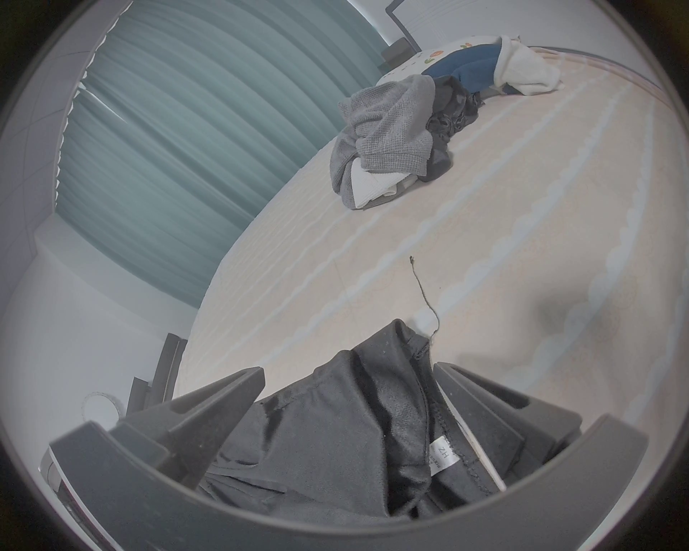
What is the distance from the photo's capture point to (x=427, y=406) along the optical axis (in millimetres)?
99

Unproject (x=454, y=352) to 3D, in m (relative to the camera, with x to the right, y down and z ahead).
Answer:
(0.076, 0.053, 0.112)

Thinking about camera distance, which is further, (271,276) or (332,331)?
(271,276)

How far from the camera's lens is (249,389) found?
0.07 m

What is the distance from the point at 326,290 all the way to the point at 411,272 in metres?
0.11

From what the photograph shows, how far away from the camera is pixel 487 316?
108 mm

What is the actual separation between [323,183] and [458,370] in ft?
1.76

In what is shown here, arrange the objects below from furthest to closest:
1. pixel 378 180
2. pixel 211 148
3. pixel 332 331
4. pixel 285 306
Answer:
pixel 211 148, pixel 285 306, pixel 378 180, pixel 332 331

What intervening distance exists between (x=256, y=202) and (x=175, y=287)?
5.129 feet

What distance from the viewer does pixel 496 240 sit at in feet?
0.41

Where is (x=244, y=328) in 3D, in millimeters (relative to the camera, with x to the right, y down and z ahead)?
(-214, 113, 361)

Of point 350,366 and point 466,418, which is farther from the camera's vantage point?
point 350,366

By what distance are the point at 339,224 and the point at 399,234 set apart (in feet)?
0.42

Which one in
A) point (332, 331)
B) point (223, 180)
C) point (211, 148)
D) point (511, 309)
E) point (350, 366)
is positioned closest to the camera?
point (511, 309)

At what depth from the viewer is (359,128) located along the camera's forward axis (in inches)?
9.44

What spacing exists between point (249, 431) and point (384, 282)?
24.8cm

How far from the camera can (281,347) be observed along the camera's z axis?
0.800ft

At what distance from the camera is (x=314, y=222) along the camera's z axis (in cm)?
38.1

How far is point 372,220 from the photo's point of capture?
0.822 feet

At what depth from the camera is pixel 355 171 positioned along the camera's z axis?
0.851 feet

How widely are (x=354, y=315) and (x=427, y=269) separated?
86mm

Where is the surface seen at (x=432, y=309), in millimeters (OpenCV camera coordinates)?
(70, 27, 139)

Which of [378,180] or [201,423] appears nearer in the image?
[201,423]
